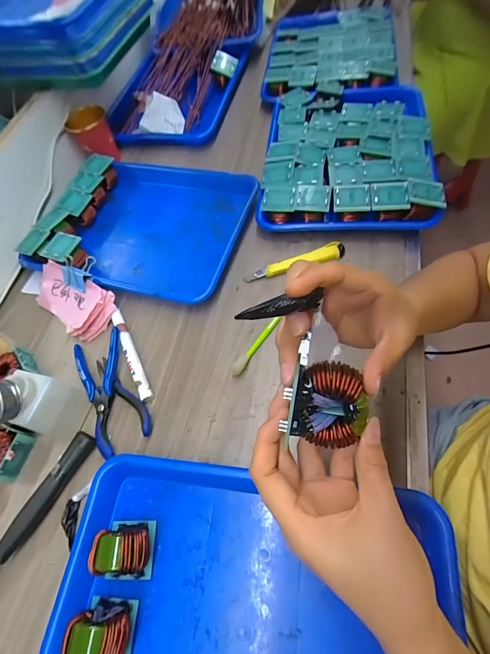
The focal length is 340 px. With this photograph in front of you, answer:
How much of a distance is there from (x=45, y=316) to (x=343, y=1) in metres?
1.036

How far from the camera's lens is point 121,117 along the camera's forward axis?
83.2 centimetres

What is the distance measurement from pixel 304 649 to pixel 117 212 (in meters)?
0.619

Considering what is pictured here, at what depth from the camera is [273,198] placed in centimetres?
47.4

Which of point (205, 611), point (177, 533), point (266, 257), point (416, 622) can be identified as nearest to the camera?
point (416, 622)

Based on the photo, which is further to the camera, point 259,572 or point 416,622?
point 259,572

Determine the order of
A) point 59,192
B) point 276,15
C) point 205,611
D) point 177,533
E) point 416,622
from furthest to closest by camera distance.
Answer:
point 276,15, point 59,192, point 177,533, point 205,611, point 416,622

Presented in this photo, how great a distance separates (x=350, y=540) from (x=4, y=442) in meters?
0.383

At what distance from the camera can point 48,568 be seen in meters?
0.336

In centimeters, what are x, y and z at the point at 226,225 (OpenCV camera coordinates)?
(-2.9, -15.7, 52.8)

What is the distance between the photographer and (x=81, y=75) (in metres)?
0.534

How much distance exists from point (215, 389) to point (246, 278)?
0.160 meters

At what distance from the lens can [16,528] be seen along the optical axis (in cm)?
34.6

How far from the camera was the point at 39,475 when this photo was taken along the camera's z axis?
1.298 feet

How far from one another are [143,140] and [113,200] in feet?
0.510

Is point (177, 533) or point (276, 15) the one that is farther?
point (276, 15)

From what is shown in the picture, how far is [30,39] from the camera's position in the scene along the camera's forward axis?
510 millimetres

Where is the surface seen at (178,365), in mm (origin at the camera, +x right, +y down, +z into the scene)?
(-84, 48, 430)

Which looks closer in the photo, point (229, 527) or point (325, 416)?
point (325, 416)

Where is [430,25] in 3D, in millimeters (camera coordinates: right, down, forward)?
(457, -741, 838)

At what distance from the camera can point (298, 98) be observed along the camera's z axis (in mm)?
597

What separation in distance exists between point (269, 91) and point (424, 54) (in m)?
0.503

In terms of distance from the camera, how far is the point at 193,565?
317mm
